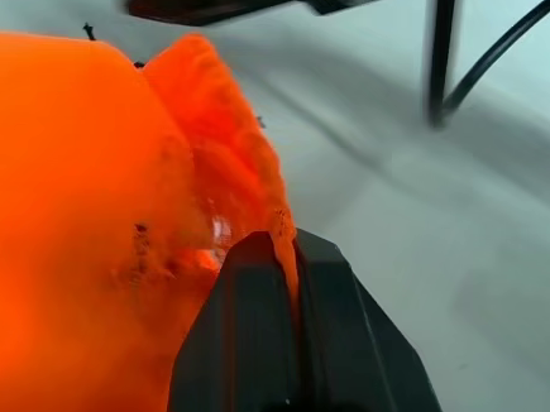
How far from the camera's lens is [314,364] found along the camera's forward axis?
0.206 feet

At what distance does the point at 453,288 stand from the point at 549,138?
0.156 meters

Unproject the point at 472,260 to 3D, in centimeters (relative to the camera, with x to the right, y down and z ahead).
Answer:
(7.4, 2.1, 19.6)

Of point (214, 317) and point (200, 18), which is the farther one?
point (200, 18)

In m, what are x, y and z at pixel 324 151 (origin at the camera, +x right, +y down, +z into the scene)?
(0.021, -0.024, 0.219)

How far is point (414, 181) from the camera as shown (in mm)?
223

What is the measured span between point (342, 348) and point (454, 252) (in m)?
0.145

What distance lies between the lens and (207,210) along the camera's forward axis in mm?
117

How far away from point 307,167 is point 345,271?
134mm

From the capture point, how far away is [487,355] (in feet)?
0.539

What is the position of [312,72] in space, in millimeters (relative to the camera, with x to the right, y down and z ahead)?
(19, -69, 264)

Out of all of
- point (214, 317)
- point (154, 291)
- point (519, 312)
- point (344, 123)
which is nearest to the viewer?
point (214, 317)

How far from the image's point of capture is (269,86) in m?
0.243

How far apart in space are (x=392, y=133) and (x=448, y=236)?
0.065 m

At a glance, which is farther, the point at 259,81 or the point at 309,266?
the point at 259,81

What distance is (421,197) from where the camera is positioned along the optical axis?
0.708 ft

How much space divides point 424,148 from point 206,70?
154mm

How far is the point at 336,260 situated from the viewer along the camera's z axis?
3.03 inches

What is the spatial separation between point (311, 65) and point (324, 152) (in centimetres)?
7.4

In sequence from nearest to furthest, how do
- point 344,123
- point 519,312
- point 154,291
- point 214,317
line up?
point 214,317
point 154,291
point 519,312
point 344,123

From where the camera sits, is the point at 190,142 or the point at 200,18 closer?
the point at 190,142

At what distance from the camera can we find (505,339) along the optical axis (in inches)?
6.76

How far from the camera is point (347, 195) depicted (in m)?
0.202
